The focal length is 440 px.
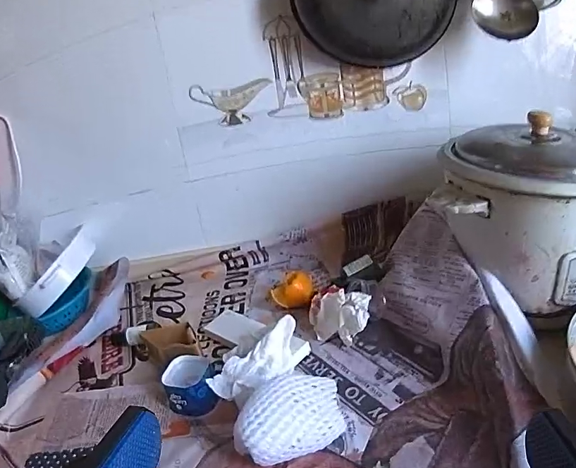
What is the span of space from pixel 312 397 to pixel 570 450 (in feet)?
1.091

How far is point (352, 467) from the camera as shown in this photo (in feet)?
1.177

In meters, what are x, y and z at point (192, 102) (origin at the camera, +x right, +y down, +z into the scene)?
(-0.153, -0.210, 0.660)

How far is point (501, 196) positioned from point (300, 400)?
0.287m

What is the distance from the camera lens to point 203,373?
47.0 centimetres

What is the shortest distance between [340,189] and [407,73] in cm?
21.9

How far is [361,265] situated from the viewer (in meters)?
0.606

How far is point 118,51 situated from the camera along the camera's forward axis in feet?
2.047

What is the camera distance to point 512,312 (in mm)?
427

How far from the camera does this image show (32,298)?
23.98 inches

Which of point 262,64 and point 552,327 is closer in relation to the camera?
point 552,327

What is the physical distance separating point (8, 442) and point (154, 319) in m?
0.303

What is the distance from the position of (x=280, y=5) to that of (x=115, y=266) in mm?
493

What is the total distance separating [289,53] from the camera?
0.620 metres

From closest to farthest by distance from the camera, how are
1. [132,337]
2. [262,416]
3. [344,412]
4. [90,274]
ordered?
[262,416] → [344,412] → [132,337] → [90,274]

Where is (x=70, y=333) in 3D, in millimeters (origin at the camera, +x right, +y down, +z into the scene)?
(-342, 142, 606)

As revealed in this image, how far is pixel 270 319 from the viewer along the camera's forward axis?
0.600m

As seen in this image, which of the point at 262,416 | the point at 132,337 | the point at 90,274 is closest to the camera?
the point at 262,416

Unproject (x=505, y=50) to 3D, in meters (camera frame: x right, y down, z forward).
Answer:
(0.331, -0.304, 0.586)

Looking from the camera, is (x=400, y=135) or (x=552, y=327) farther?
(x=400, y=135)

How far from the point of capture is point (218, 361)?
21.18 inches

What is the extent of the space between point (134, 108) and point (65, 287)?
304mm
